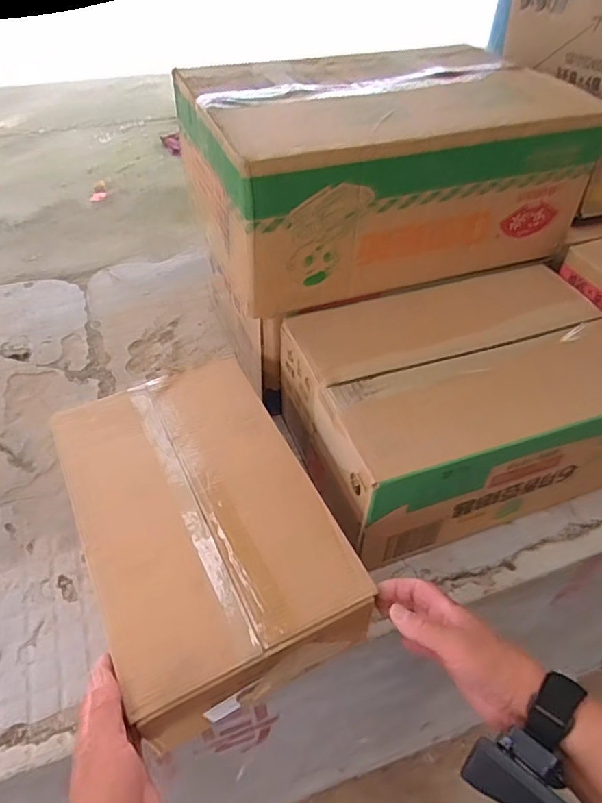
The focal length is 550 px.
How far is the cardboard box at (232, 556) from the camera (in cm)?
55.8
